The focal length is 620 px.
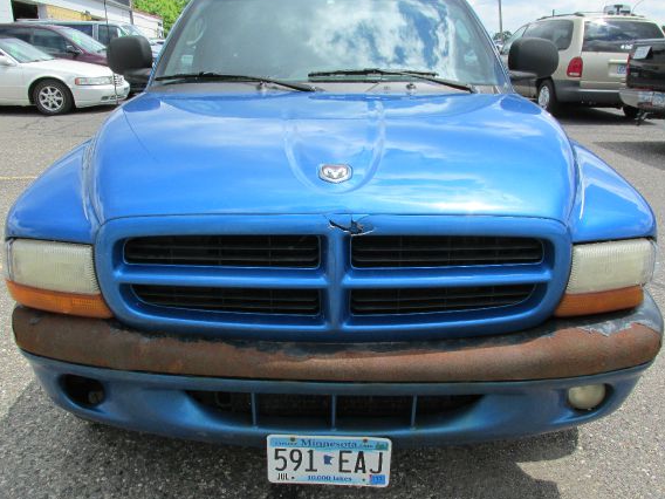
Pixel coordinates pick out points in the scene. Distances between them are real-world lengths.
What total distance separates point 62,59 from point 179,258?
12490 mm

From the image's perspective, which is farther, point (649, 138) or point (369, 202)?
point (649, 138)

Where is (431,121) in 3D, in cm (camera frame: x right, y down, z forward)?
(36, -46, 224)

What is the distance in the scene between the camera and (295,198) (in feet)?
5.56

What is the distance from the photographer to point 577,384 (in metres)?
1.77

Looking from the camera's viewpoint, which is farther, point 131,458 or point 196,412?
point 131,458

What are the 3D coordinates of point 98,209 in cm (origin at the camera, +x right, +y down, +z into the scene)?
(-67, -12, 178)

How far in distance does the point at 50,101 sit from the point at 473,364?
11.6 m

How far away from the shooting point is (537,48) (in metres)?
3.50

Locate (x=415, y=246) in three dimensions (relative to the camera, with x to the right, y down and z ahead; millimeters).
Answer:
(229, -8, 1731)

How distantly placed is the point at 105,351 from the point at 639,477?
190 centimetres

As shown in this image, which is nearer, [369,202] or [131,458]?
[369,202]

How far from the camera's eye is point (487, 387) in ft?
5.59

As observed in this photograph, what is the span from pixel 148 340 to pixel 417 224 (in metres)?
0.81

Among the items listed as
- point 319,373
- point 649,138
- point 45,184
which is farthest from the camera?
point 649,138

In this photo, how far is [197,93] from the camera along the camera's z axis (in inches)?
108

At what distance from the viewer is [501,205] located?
67.9 inches

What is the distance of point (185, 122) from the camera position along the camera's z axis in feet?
7.36

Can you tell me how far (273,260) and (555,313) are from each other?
0.84m

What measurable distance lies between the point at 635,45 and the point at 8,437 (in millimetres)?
9378

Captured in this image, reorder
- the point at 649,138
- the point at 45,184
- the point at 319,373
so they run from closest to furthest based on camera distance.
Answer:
1. the point at 319,373
2. the point at 45,184
3. the point at 649,138

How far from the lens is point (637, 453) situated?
2.40 m

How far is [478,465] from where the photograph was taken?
91.2 inches
